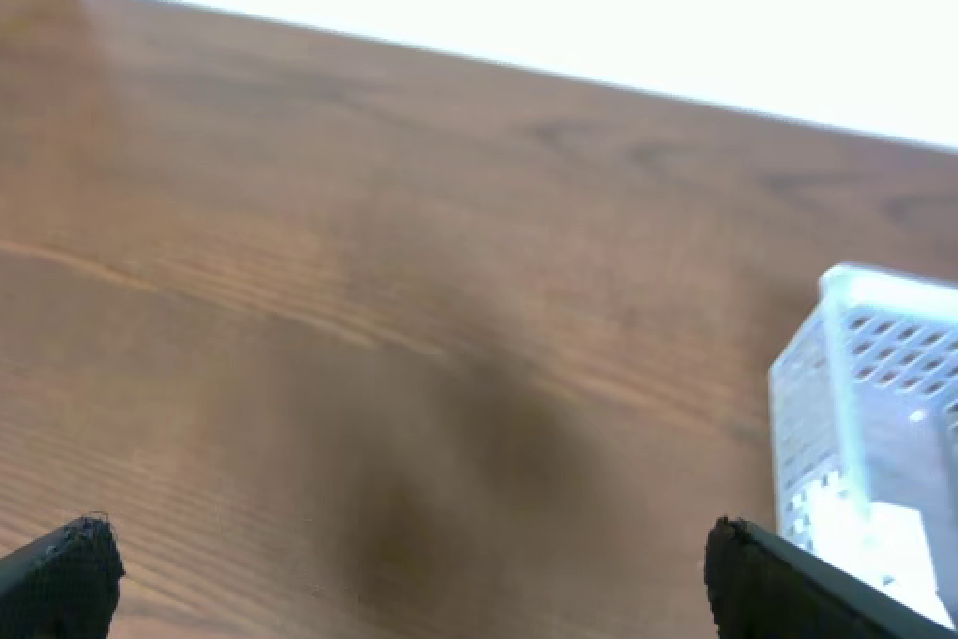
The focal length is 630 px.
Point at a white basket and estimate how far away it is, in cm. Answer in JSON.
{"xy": [897, 366], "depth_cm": 37.7}
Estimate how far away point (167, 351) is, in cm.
40.5
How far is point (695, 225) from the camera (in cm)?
48.1
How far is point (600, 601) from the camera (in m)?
0.327
